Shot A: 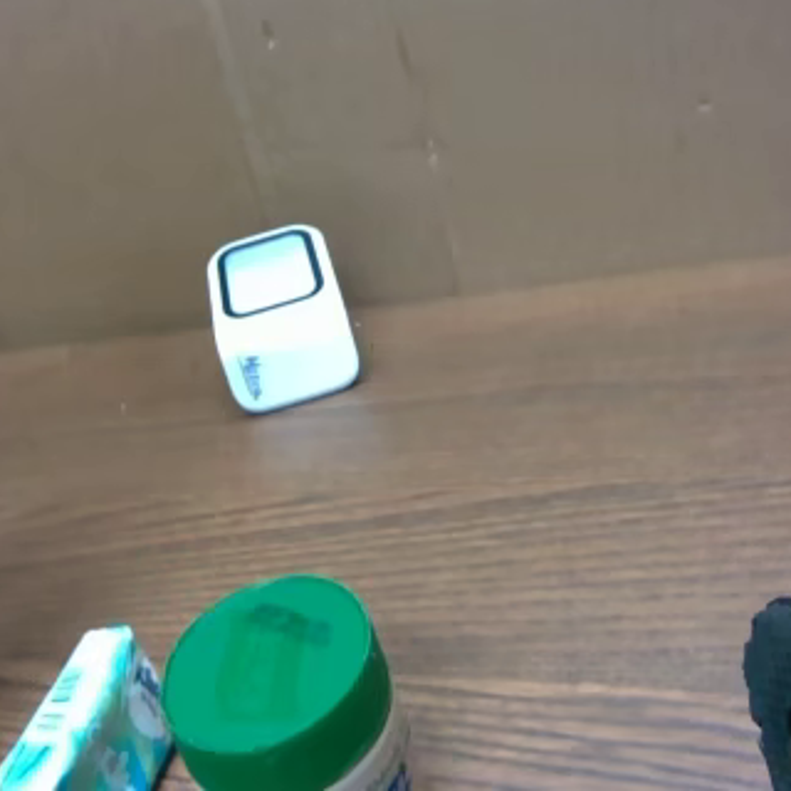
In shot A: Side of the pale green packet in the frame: left.
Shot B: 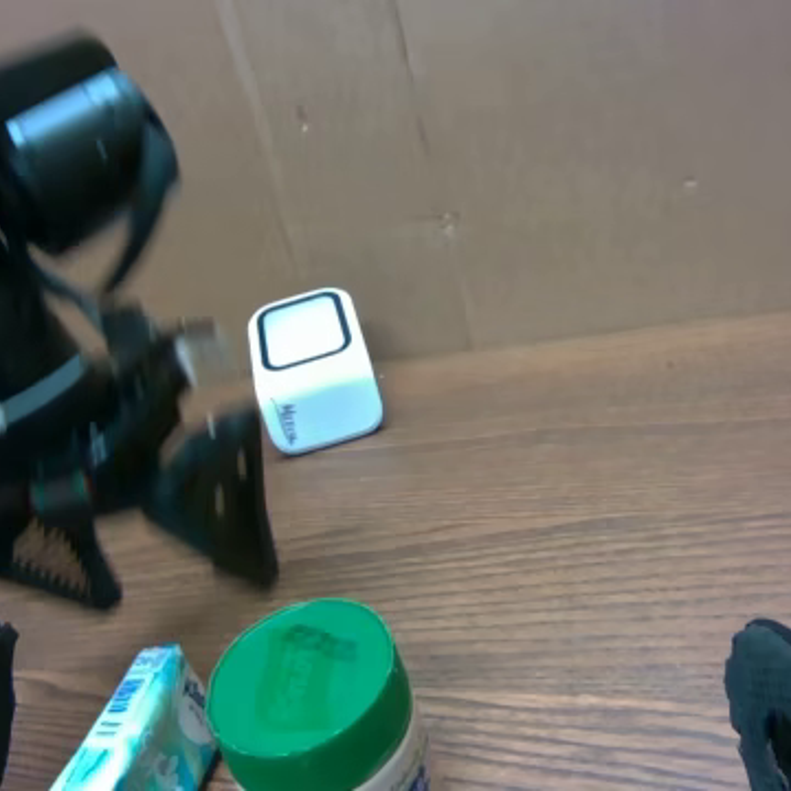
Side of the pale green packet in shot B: left.
